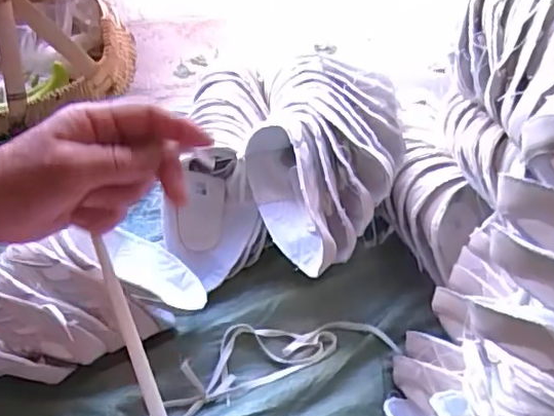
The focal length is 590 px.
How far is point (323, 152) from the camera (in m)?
0.85
